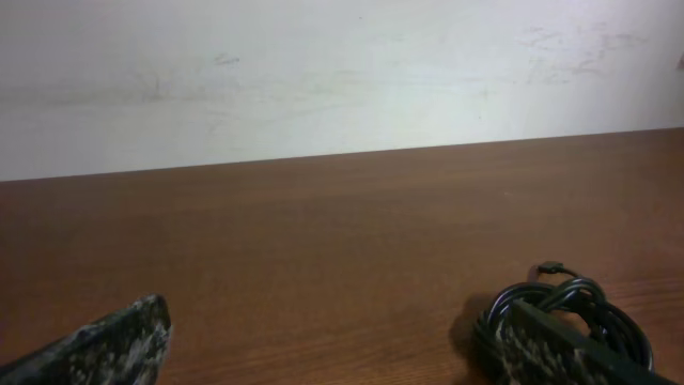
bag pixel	Not in view.
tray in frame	0.
camera range to point column 646, row 60	67.2 centimetres.
point column 658, row 289 → point column 540, row 272 length	10.8 centimetres.
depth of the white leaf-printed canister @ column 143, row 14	Not in this picture.
